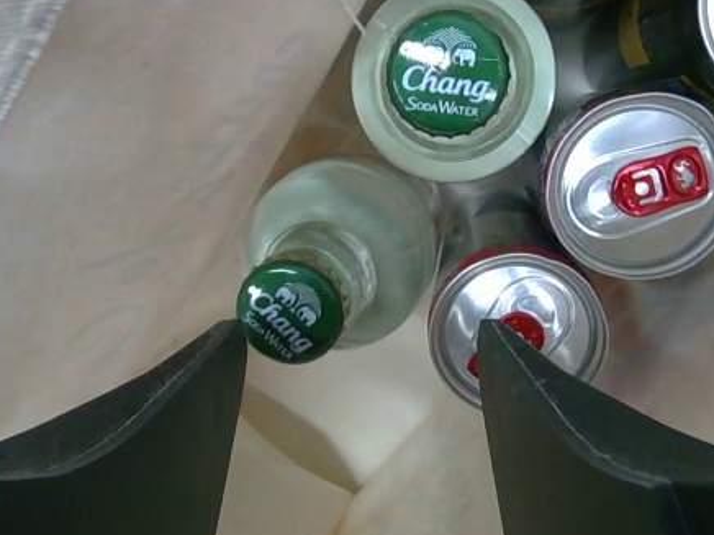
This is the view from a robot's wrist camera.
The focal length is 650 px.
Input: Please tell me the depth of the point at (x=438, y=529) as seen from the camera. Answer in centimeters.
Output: 24.9
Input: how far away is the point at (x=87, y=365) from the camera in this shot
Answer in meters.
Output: 0.172
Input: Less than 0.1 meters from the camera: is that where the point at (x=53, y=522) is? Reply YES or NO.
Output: YES
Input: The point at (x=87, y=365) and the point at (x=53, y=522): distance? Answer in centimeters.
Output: 11.3
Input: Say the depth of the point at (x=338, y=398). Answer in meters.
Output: 0.347
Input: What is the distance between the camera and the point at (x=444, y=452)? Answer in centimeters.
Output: 29.5
